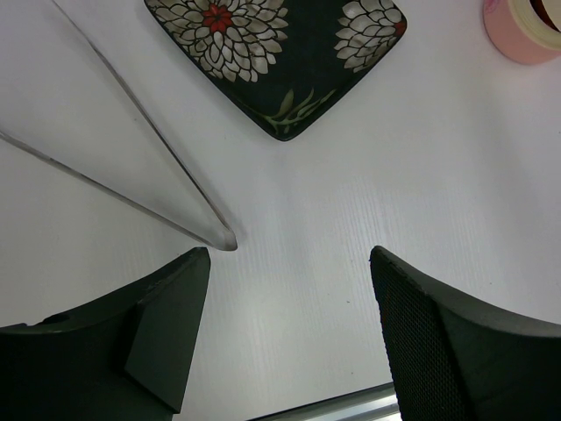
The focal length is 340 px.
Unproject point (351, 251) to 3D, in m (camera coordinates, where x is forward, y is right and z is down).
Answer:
(0.349, 0.067, 0.041)

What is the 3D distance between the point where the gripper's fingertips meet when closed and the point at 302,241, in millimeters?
194

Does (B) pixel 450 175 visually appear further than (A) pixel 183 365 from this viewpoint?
Yes

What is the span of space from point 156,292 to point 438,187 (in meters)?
0.343

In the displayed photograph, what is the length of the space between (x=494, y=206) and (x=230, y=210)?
28.9 centimetres

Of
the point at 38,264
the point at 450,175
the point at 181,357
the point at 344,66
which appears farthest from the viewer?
the point at 450,175

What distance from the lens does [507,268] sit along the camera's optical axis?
1.228ft

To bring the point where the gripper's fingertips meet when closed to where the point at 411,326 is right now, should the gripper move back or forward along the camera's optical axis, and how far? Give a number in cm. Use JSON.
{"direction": "back", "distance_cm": 4.8}

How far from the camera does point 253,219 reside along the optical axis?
1.101ft

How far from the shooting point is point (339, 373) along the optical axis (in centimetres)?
34.0

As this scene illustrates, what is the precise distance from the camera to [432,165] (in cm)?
36.8

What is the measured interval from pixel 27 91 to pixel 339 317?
36.4 centimetres

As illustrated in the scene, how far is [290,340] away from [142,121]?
0.837 ft

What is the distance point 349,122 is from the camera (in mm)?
357

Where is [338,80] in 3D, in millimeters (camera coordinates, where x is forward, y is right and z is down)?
(340, 54, -130)

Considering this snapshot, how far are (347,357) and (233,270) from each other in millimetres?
144

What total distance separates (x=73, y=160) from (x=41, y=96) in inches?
2.61

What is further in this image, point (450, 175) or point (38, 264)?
point (450, 175)

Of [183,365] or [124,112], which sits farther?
[124,112]

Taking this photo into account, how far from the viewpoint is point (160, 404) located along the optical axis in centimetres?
9.7

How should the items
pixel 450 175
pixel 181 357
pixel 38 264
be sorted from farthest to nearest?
pixel 450 175
pixel 38 264
pixel 181 357

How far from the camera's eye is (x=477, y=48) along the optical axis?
38.5 centimetres

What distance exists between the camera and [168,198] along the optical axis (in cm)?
32.5

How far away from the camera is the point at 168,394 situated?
0.337ft

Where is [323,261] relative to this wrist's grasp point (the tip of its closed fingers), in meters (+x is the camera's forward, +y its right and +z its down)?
(0.195, 0.038, 0.032)

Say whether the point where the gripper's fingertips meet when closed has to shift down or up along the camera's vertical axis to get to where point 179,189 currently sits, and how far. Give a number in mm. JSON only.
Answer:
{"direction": "up", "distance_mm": 40}

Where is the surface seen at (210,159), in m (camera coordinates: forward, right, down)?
(0.333, -0.072, -0.050)
